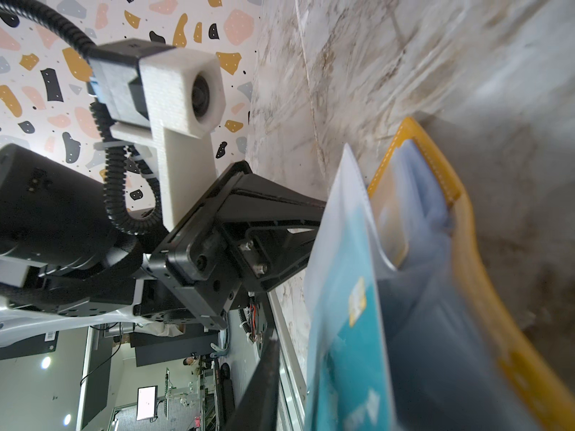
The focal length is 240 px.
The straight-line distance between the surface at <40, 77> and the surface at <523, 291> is 28 inches.
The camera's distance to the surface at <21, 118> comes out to 19 inches.
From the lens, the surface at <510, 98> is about 3 inches away.
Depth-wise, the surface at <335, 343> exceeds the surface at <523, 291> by 1 inch.
